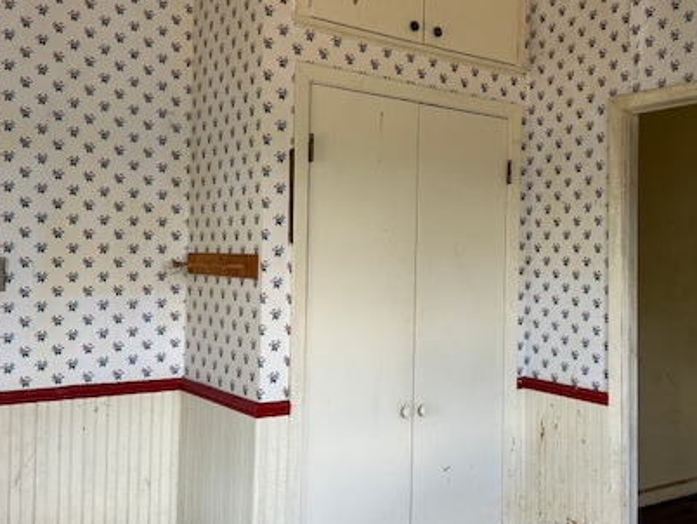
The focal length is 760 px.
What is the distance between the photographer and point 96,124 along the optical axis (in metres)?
2.84

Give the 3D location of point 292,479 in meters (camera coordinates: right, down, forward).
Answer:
(-0.18, 0.71, 2.51)

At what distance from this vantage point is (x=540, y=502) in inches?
116

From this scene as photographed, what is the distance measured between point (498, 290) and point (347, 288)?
0.69 meters

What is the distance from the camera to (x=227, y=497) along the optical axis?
2.61 metres

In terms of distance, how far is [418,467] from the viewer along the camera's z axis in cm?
278

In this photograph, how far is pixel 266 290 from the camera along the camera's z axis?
2.45 meters

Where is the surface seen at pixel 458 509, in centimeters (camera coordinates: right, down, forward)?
(42, 94, 288)

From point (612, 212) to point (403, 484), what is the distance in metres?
1.24

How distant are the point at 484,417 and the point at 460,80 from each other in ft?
4.29

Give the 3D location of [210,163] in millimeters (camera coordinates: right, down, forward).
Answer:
(-495, -356, 2824)

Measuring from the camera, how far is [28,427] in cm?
274

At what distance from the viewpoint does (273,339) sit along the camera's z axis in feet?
8.09

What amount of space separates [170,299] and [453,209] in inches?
44.3

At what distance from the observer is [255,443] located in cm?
244

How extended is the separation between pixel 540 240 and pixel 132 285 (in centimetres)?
156

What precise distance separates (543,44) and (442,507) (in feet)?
6.06

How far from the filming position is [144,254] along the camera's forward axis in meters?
2.92
